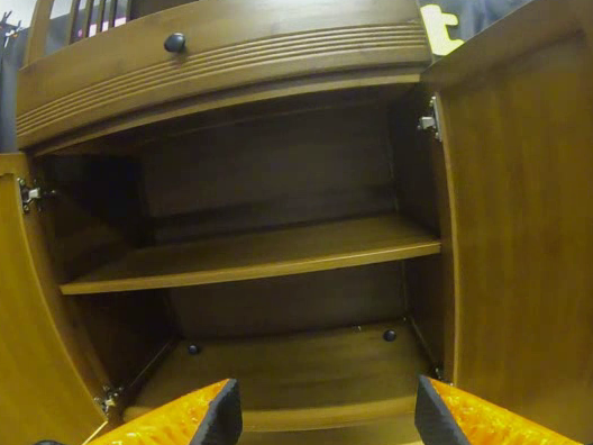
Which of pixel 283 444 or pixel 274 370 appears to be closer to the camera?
pixel 283 444

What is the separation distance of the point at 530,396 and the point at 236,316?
0.70 meters

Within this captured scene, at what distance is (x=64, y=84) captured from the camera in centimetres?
37.8

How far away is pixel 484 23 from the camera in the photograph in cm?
100.2

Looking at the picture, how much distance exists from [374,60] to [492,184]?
7.96 inches

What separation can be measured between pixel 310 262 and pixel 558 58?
0.35 metres

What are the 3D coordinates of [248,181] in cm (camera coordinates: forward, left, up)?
(74.6, 10.1, 9.8)

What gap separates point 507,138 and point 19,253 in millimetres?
562

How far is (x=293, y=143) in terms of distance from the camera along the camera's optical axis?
2.373 ft

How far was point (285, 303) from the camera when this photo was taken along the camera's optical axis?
31.53 inches

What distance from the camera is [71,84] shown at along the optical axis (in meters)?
0.38

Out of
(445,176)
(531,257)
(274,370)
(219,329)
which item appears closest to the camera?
(531,257)

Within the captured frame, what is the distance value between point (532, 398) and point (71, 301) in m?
0.60

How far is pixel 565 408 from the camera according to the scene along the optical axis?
0.16m

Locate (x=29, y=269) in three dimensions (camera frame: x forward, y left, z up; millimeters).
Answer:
(389, 369, -67)

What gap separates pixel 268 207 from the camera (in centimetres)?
75.2

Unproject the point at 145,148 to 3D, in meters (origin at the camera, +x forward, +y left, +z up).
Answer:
(0.750, 0.344, 0.190)

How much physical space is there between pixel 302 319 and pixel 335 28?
2.226 ft

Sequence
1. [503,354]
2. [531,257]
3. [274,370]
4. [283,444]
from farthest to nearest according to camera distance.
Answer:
[274,370]
[283,444]
[503,354]
[531,257]

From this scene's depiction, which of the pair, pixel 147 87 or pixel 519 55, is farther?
pixel 147 87

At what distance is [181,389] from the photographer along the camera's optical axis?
0.61 metres

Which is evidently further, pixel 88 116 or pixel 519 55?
pixel 88 116

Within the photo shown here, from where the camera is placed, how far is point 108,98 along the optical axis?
0.38 m
